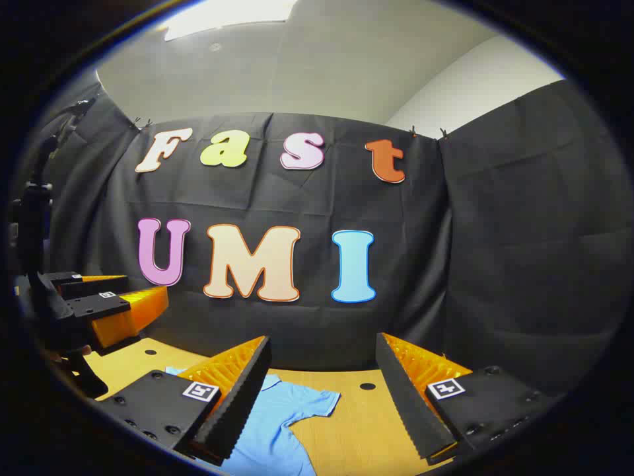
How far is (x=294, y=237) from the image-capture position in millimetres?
785

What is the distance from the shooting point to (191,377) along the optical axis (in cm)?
7.1

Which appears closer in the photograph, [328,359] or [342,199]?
[328,359]

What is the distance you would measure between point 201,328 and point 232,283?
0.253 metres

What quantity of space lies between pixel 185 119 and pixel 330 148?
943 mm

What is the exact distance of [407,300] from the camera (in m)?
0.765

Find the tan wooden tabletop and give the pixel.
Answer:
(358,430)

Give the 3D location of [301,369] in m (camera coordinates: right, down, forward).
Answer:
(-0.066, 0.574, 0.667)

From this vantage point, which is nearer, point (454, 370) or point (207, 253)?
point (454, 370)

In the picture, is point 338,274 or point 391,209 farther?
point 391,209

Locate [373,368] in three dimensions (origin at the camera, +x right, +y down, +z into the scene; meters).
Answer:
(0.229, 0.612, 0.693)

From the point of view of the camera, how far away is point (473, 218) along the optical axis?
0.740 metres

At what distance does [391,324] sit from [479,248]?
513 mm

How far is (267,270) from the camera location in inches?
28.99

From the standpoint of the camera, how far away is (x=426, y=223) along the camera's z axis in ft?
2.775

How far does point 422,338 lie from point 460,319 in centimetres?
19.1

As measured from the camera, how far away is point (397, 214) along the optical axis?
85.6 centimetres

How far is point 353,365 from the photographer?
68.7cm
